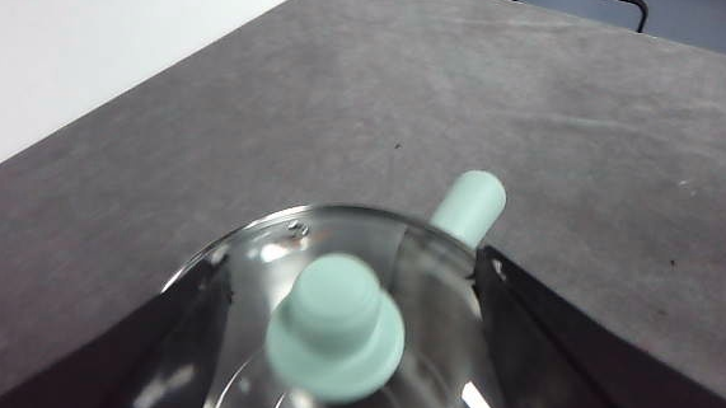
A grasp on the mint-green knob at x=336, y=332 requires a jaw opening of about 4.5 cm.
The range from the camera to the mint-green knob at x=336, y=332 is 19.1 cm.
